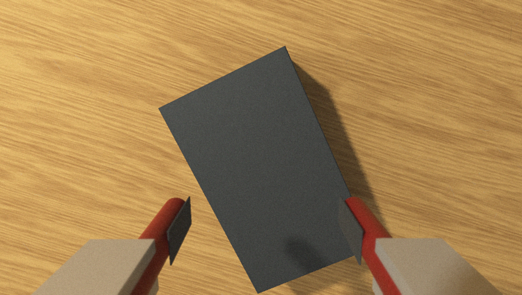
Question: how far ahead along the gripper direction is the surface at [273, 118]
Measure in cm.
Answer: 8.0 centimeters

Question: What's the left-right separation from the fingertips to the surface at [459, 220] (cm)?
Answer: right 18.0 centimeters

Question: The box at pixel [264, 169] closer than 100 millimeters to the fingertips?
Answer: yes

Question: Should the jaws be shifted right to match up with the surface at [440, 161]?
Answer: yes

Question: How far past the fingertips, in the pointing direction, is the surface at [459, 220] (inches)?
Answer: 5.2 inches

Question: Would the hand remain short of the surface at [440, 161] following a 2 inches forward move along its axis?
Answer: yes

